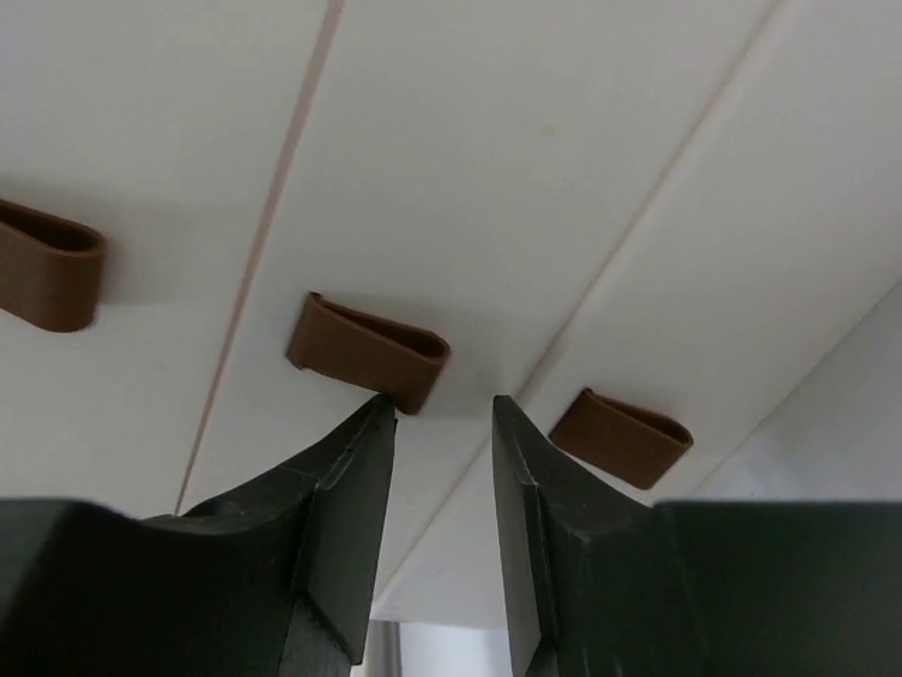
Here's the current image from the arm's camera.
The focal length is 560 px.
Query: Filling the blank in 'the reddish-brown handle at 627,440 is to the ___ of the drawer handle at 392,358', which word makes it false, right or left?
A) left
B) right
Result: A)
Query: Were the reddish-brown handle at 627,440 swapped with the drawer handle at 392,358, would the reddish-brown handle at 627,440 move toward the left side of the frame?
A) no
B) yes
Result: B)
